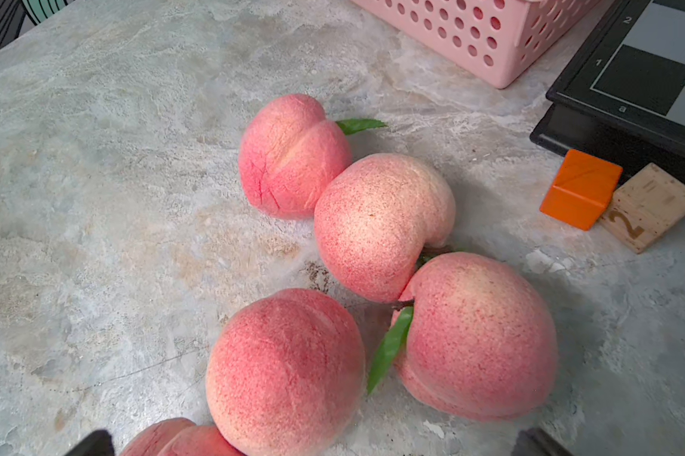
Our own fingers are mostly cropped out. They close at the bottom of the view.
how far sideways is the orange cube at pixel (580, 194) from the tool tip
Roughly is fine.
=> Should be 15 centimeters right.
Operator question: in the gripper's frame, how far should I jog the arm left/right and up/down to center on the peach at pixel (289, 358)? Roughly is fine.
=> The gripper should go 1 centimeter left and 4 centimeters down.
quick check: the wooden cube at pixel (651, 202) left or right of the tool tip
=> right
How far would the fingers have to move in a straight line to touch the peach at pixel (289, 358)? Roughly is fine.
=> 8 centimeters, roughly.
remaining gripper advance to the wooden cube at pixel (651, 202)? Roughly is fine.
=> Approx. 14 centimeters.
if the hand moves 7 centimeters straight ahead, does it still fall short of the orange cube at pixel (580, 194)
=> yes
